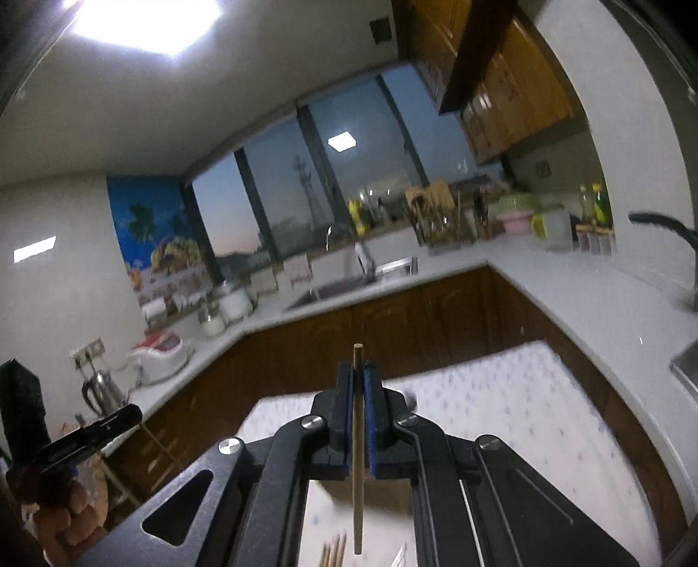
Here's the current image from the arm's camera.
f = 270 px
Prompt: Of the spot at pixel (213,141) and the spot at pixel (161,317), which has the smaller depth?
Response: That's the spot at pixel (161,317).

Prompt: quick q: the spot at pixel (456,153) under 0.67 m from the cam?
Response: Nope.

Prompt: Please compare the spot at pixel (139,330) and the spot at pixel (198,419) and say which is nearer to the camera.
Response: The spot at pixel (198,419) is the nearer one.

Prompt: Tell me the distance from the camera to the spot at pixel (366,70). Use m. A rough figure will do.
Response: It's 1.5 m away.

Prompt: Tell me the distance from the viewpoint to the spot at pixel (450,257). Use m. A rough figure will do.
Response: 1.4 m.

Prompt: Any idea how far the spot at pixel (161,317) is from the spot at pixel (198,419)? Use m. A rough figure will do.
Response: Looks like 0.9 m.

